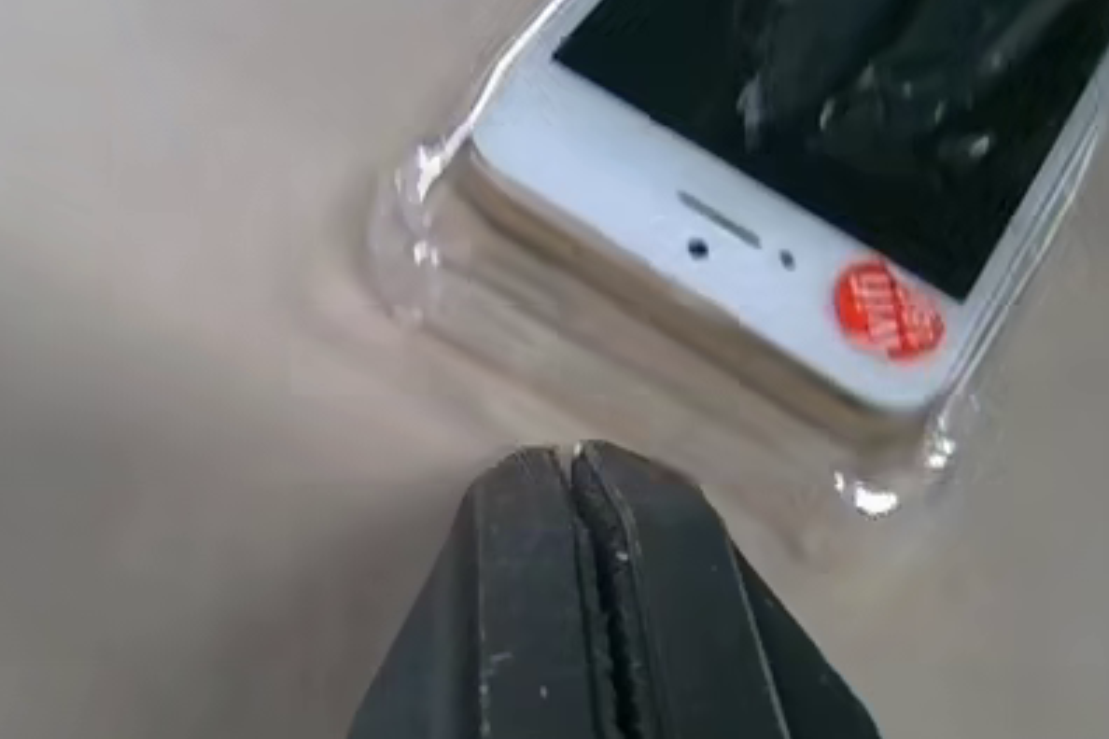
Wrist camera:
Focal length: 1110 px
Depth reading at the round red sticker?
A. 7.6 centimeters B. 10.9 centimeters
=> B
To pick up the round red sticker, how wide is it across?
A. 1.1 centimeters B. 4.9 centimeters C. 2.4 centimeters
=> A
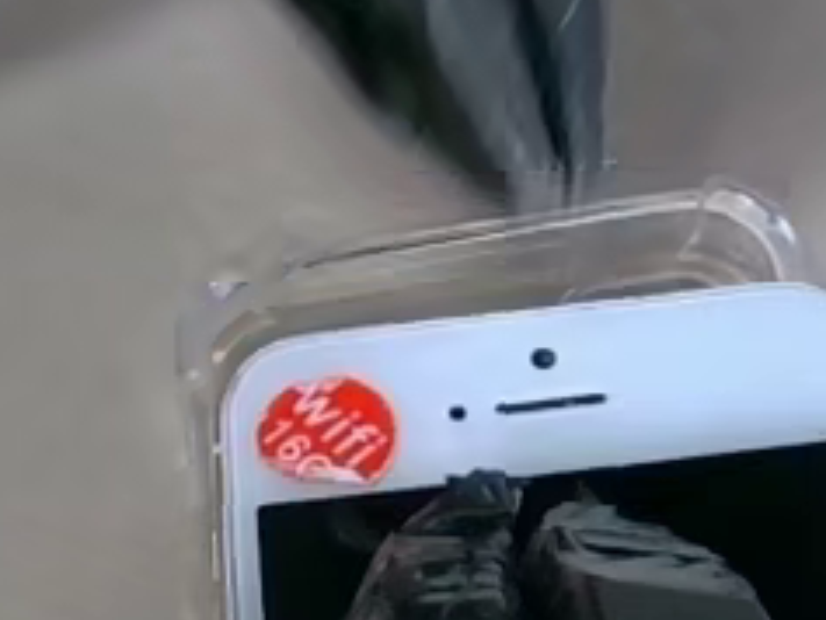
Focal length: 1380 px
Depth reading at the round red sticker?
A. 3.2 centimeters B. 6.1 centimeters C. 11.7 centimeters
=> C
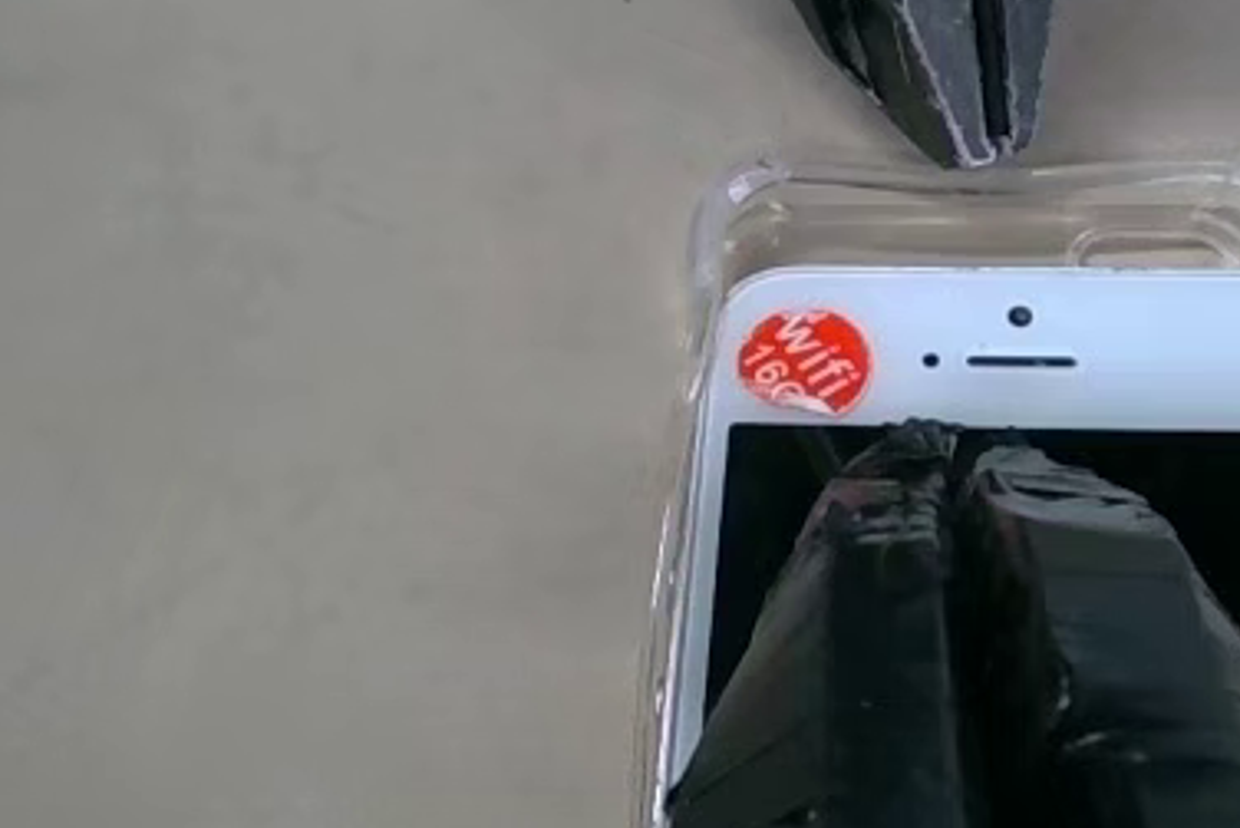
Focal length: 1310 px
Depth reading at the round red sticker?
A. 11.4 centimeters B. 6.6 centimeters
=> A
